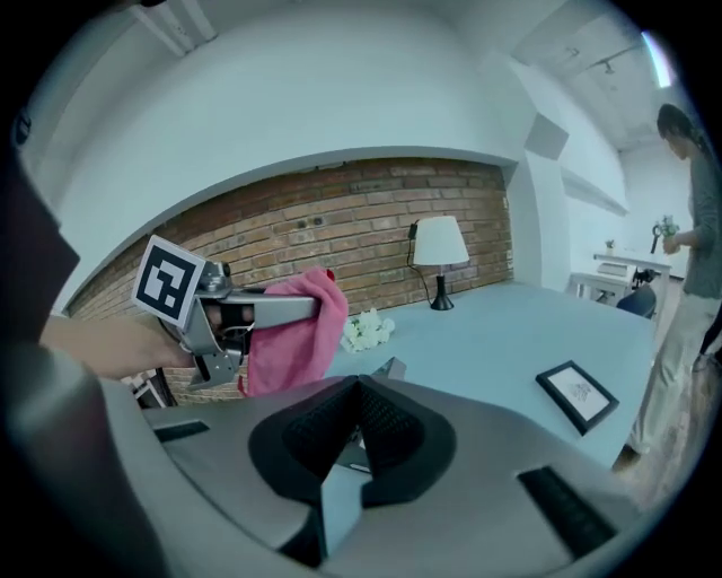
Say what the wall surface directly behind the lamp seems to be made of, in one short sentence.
It seems to be made of brick.

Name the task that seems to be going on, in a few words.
Handling a pink cloth at a table

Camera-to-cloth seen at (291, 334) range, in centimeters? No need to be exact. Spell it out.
Seventeen centimetres

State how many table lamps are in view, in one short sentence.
There is one table lamp.

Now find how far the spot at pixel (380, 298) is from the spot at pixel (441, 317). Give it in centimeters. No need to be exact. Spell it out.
Twenty-eight centimetres

